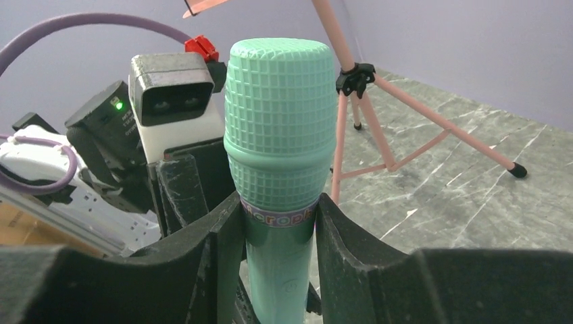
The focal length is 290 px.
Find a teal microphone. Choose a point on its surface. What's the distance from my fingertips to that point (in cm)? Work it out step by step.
Where the fingertips would meet: at (280, 197), depth ≈ 14.9 cm
Teal microphone: at (279, 86), depth ≈ 9.5 cm
Ahead = object depth - fingertip depth = 9.5 - 14.9 = -5.4 cm
Right of the fingertips ≈ 0.2 cm
Down from the fingertips ≈ -4.3 cm
Distance = √(ahead² + right² + down²) = √((-5.4)² + 0.2² + (-4.3)²) = 6.9 cm
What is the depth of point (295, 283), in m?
0.14
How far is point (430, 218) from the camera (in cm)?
50.9
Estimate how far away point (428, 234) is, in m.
0.49
